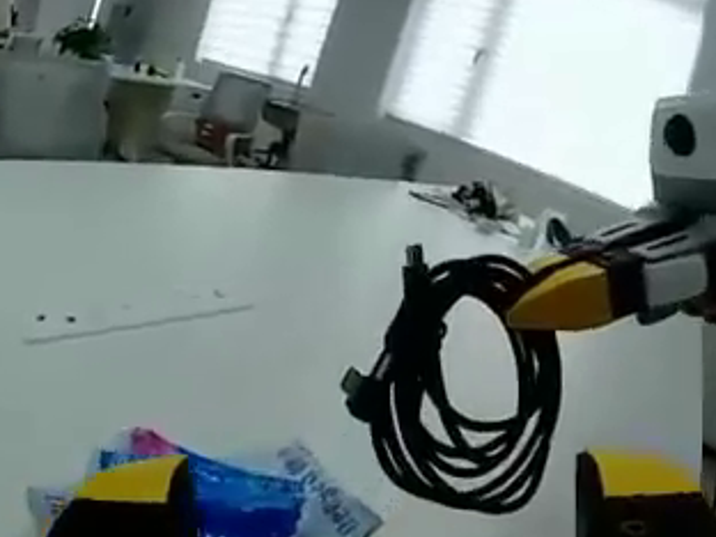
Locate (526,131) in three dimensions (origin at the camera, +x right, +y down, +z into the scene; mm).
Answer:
(903, -732, 2420)

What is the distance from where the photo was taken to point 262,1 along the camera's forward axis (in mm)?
3628

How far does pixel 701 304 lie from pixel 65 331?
20.51 inches

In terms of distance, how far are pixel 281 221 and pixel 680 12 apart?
7.499 ft

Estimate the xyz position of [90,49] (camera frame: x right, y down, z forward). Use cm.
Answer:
(-196.5, -155.1, 286.2)

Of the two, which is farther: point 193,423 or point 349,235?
point 349,235

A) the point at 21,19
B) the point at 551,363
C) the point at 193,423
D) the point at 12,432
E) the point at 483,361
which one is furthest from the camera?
the point at 21,19

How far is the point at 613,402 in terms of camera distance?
60.6 centimetres

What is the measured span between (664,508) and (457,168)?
2725 mm

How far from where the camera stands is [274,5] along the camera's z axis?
3.545m

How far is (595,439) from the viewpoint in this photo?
1.665 feet

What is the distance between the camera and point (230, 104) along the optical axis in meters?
3.018

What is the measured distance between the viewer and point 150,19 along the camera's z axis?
15.695 ft

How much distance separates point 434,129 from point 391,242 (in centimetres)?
194.2

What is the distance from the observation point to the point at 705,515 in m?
0.067

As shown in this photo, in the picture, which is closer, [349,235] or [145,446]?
[145,446]

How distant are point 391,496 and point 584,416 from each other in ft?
1.073

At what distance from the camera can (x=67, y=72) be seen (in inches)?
51.19

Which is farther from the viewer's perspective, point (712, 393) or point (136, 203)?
point (712, 393)

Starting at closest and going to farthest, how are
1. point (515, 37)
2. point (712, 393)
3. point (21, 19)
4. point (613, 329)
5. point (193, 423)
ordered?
point (193, 423) → point (613, 329) → point (712, 393) → point (515, 37) → point (21, 19)

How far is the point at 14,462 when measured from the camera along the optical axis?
258 millimetres

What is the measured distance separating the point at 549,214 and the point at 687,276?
5.170 ft

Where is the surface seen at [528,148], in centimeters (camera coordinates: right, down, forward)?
(91.2, -64.2, 242.2)
